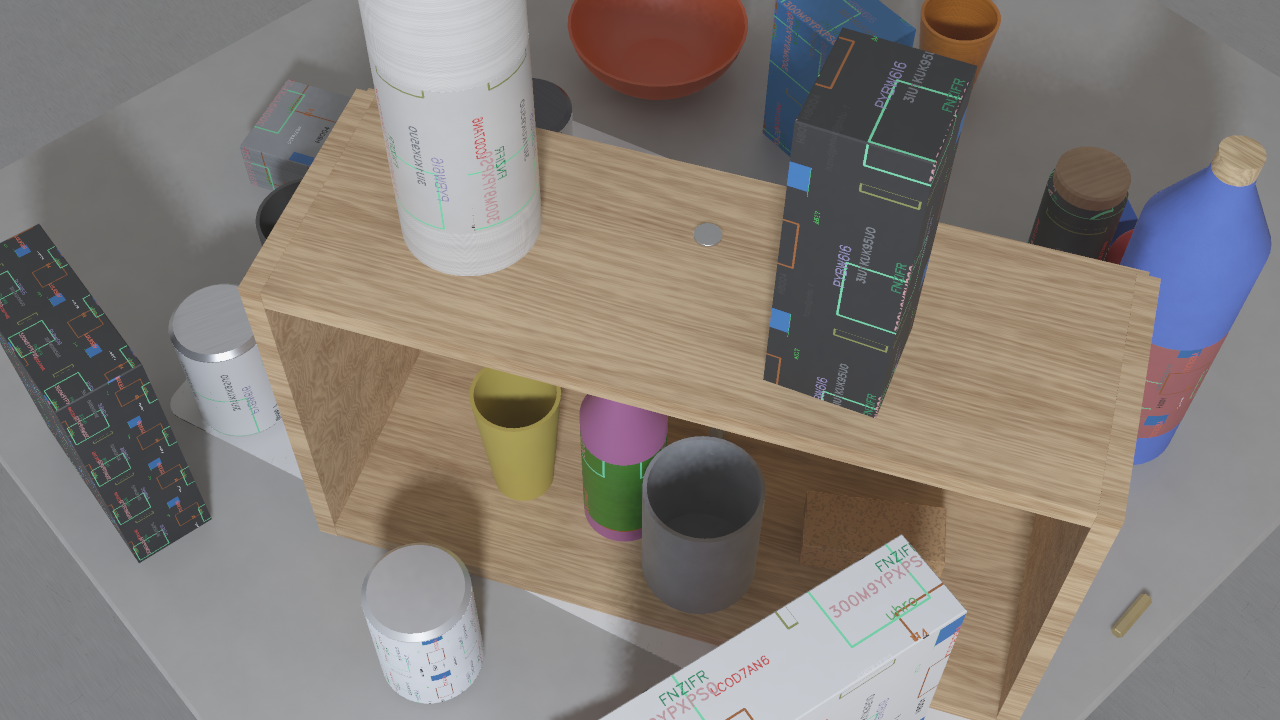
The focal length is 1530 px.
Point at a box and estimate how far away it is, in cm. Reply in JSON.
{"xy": [290, 134], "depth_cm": 134.5}
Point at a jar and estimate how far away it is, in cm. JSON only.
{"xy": [1082, 203], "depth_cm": 119.7}
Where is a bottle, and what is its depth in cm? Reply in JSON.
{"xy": [617, 463], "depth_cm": 105.9}
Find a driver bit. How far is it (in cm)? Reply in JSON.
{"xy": [1131, 615], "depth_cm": 112.4}
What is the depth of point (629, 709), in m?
0.771
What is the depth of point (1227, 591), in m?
1.968
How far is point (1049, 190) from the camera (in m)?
1.222
